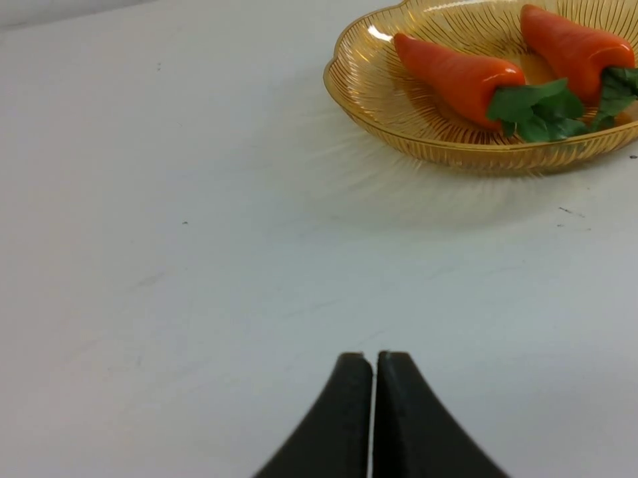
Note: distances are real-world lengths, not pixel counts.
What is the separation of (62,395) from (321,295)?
12.8 centimetres

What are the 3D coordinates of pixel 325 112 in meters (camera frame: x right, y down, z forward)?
(0.005, -0.093, 0.444)

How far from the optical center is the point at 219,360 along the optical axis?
28.4 cm

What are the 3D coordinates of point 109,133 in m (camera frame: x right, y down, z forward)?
(-0.160, -0.082, 0.478)

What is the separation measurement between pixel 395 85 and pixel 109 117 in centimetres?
23.2

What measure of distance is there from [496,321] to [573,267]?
51mm

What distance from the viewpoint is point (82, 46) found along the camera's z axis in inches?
24.77

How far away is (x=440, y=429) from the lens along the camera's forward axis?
0.084 meters

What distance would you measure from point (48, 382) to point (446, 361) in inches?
7.38

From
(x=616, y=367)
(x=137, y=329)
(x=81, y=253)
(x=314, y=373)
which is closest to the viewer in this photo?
(x=616, y=367)

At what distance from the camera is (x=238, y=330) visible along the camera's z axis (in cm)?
29.6

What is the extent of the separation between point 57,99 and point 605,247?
0.463m

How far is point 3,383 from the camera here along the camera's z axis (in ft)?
0.985

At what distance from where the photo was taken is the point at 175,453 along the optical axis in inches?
9.89

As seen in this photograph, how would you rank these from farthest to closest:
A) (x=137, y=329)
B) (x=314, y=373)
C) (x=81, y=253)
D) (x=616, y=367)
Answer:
(x=81, y=253), (x=137, y=329), (x=314, y=373), (x=616, y=367)

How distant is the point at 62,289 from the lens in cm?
34.5

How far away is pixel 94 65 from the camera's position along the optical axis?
1.919 feet

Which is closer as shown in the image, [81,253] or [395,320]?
[395,320]

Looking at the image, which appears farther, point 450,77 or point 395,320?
point 450,77

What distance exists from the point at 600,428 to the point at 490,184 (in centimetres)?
16.1

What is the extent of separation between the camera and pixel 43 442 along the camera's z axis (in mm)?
269

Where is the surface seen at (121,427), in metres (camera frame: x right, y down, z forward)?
(-0.085, 0.082, 0.267)
